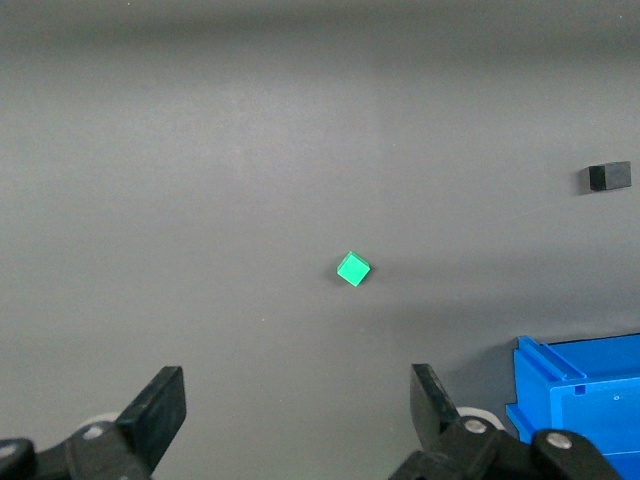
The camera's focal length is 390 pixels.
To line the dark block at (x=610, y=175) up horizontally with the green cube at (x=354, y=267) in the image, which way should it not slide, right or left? right
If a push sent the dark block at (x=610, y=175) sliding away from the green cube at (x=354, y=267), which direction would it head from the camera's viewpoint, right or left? right
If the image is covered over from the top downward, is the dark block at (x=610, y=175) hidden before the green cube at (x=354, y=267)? yes
